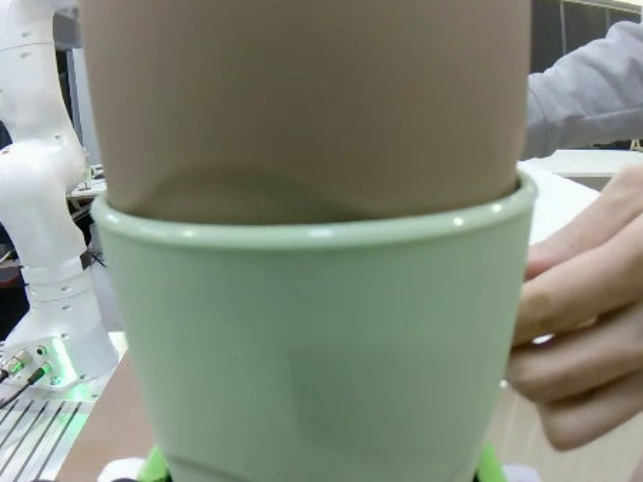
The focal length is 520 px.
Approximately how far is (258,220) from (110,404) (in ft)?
1.651

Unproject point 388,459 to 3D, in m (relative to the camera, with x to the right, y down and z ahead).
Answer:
(0.010, 0.032, 0.071)

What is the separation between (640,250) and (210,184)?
0.117 metres

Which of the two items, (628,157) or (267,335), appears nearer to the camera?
(267,335)

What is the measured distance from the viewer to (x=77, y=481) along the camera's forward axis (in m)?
0.367

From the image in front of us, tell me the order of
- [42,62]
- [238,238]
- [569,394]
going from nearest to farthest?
[238,238] < [569,394] < [42,62]

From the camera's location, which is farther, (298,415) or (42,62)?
(42,62)

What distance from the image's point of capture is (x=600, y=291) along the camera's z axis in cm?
12.6

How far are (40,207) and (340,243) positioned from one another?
712 millimetres

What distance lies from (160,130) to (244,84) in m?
0.013

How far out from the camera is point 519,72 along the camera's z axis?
0.215ft

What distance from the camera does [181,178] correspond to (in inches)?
2.41

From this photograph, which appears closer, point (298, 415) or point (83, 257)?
point (298, 415)

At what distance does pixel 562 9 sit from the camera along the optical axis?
5310 mm

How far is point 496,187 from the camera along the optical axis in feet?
0.222

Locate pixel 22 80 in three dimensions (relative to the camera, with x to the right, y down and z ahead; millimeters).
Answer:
(-432, -239, 630)

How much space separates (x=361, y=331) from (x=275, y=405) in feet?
0.053

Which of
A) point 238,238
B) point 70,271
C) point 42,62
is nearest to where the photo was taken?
point 238,238

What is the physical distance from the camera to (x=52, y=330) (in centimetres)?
73.0

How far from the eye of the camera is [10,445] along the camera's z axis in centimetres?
59.9

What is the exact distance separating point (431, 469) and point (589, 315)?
8.3cm

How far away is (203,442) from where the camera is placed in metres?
0.073

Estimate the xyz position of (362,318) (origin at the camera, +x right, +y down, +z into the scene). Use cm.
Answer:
(0.5, 0.9, 6.1)
